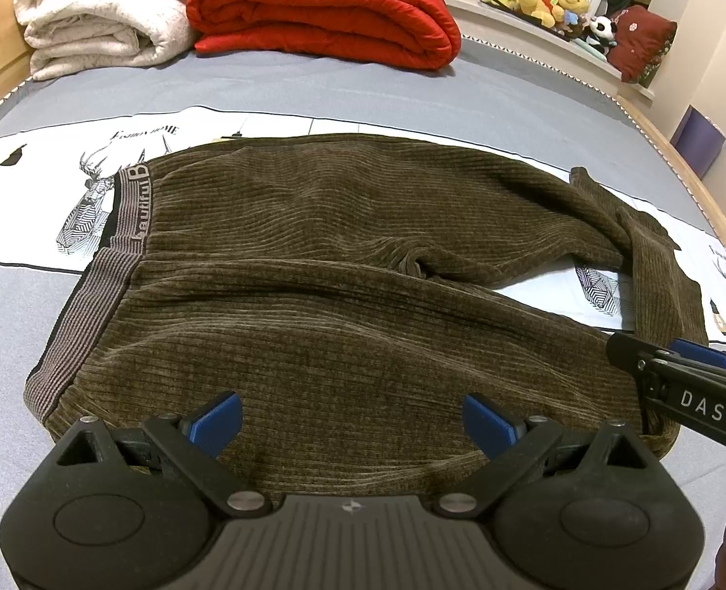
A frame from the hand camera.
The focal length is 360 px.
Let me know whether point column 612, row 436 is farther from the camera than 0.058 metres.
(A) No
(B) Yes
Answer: B
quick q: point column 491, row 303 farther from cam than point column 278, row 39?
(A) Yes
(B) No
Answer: B
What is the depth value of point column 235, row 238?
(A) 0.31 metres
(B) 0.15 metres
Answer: A
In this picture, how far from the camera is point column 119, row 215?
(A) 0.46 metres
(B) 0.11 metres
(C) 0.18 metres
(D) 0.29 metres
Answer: D
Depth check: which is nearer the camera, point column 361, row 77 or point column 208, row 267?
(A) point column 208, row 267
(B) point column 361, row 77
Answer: A
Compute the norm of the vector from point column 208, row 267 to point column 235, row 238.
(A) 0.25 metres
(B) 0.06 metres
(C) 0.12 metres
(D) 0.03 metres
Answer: B
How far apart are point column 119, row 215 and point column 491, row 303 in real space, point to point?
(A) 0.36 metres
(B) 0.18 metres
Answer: A
